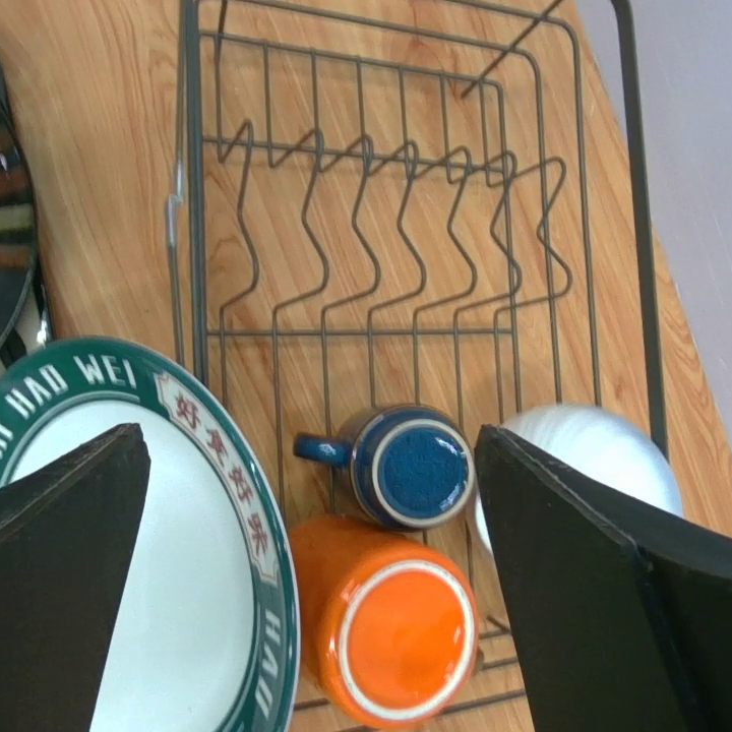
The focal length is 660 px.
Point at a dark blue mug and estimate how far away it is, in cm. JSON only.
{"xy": [399, 453], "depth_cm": 31.2}
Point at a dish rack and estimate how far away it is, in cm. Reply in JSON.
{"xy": [389, 230], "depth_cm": 42.8}
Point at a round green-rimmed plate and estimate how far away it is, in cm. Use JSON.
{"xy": [199, 672], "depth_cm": 25.4}
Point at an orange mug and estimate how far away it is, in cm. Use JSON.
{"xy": [389, 608], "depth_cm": 29.0}
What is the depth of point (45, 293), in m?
0.339
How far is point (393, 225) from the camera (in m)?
0.429
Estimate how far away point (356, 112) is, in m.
0.426
